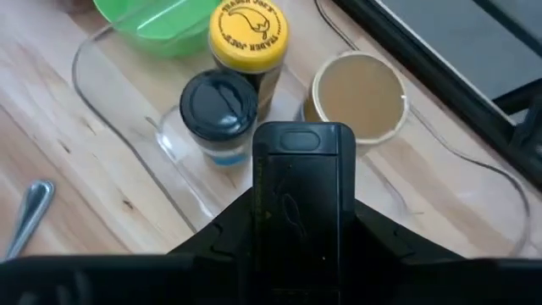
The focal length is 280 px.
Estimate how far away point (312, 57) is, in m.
0.295
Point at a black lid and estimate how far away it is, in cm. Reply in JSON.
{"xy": [218, 107], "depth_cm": 15.5}
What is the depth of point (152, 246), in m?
0.235
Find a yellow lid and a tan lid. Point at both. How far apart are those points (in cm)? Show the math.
Yellow lid: pixel (246, 34), depth ≈ 16.3 cm
Tan lid: pixel (358, 96), depth ≈ 16.1 cm
Difference in the image plane ≈ 7.5 cm
Depth difference = 16.3 − 16.1 = 0.2 cm
Total distance = √(difference in the image plane² + depth difference²) = √(7.5² + 0.2²) = 7.5 cm
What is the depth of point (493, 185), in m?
0.283
